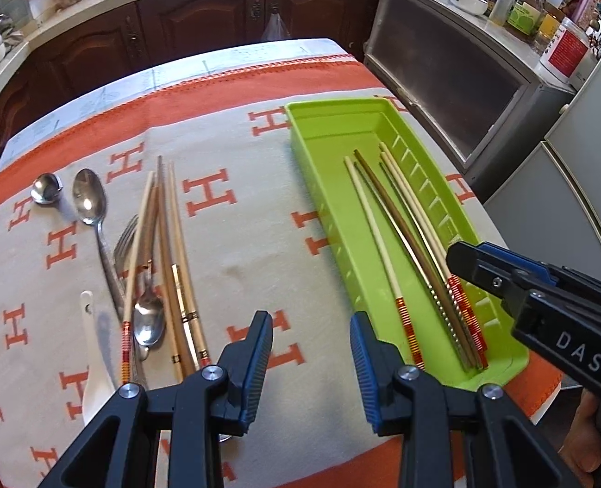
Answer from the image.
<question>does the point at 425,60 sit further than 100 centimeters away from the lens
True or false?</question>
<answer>False</answer>
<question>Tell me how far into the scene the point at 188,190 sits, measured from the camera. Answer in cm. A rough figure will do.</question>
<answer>About 26 centimeters</answer>
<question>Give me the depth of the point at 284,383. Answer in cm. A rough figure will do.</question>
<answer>About 19 centimeters</answer>
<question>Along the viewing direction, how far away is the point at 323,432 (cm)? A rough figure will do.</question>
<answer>About 17 centimeters</answer>
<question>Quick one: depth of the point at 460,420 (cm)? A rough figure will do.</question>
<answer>About 6 centimeters</answer>
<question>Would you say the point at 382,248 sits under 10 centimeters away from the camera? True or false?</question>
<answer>False</answer>
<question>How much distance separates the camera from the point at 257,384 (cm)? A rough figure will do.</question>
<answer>About 8 centimeters</answer>
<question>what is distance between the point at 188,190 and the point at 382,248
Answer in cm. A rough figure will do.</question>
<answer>About 19 centimeters</answer>
